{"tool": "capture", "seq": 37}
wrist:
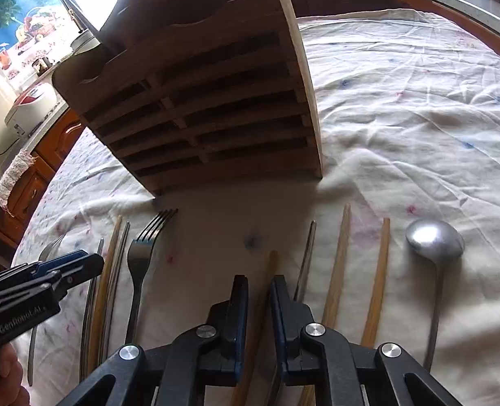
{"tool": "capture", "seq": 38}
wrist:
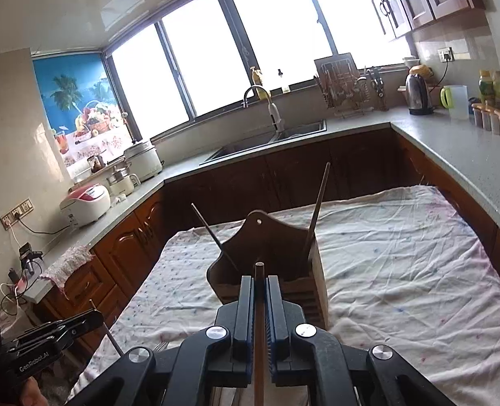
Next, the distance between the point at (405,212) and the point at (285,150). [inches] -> The real-world distance between the point at (405,212) and the point at (285,150) is approximately 35 inches.
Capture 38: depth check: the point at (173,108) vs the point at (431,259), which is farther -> As for the point at (173,108) and the point at (431,259), the farther away is the point at (173,108).
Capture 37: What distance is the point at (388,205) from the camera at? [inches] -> The depth of the point at (388,205) is 5 inches.
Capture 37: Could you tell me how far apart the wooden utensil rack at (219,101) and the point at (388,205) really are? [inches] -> The point at (388,205) lies at a distance from the wooden utensil rack at (219,101) of about 4 inches.
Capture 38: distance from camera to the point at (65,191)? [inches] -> Measured from the camera, the point at (65,191) is 55 inches away.
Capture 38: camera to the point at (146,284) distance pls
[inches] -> The depth of the point at (146,284) is 24 inches.
